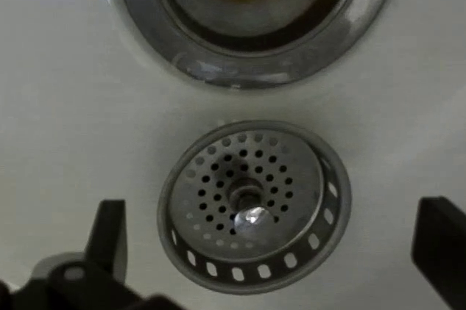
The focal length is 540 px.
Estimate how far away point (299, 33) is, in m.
0.234
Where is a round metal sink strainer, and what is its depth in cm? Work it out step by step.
Location: (255, 200)
Endpoints: (159, 207), (350, 207)
Apparent span = 350 - 159 = 191 px
Real span ~ 8.4 cm
Depth = focal length * real span / apparent span = 540 * 8.4 / 191 = 23.7 cm
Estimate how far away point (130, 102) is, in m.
0.242
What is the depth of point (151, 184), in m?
0.258
